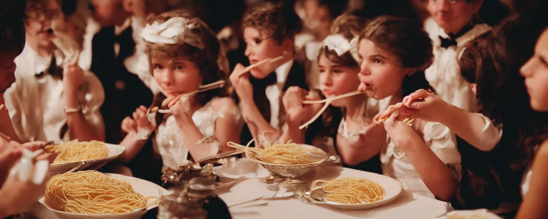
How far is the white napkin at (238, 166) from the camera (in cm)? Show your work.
Endpoints: (214, 171), (266, 169)
Real size ~ 27.7 cm
Size in pixels = sqrt((266 - 214)**2 + (171 - 169)**2) = 52 px
Focal length ~ 430 px
Depth = focal length * real size / size in pixels = 430 * 27.7 / 52 = 229.1 cm
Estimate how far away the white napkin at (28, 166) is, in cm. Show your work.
Endpoints: (13, 166), (45, 175)
Real size ~ 12.2 cm
Size in pixels = sqrt((45 - 13)**2 + (175 - 166)**2) = 33 px
Depth = focal length * real size / size in pixels = 430 * 12.2 / 33 = 159.0 cm
